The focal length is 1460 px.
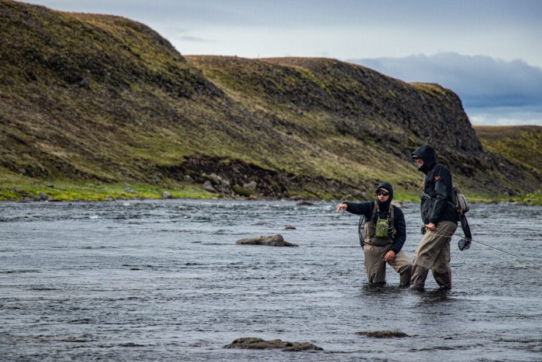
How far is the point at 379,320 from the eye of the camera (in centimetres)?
2062

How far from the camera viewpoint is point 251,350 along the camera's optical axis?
1684 cm

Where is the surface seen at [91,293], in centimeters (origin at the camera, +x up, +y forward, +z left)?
(-193, 2508, 307)

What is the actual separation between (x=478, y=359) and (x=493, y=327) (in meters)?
3.87

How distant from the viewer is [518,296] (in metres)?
26.1

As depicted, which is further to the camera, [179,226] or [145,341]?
[179,226]

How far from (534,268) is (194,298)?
12359mm

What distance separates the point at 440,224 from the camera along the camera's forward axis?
26.4m

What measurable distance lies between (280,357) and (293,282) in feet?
42.6

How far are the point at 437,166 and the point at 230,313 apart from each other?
21.5 feet

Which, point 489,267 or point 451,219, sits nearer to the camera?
point 451,219

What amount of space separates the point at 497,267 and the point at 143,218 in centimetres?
3976

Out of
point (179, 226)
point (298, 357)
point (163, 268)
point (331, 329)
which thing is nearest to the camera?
point (298, 357)

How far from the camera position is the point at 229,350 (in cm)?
1692

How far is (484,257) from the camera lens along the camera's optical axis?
4104 cm

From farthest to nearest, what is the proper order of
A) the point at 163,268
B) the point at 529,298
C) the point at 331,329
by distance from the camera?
the point at 163,268
the point at 529,298
the point at 331,329

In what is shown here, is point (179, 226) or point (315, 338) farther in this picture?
point (179, 226)

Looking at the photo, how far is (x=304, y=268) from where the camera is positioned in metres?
34.2

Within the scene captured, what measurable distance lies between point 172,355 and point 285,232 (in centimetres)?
4244

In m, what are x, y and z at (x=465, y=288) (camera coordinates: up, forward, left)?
(-2.05, 27.88, -3.70)

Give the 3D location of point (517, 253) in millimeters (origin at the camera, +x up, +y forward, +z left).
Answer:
(-2097, 42601, -7181)

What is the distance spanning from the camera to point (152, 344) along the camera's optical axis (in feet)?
56.9

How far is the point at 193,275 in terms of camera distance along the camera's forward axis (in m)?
30.8
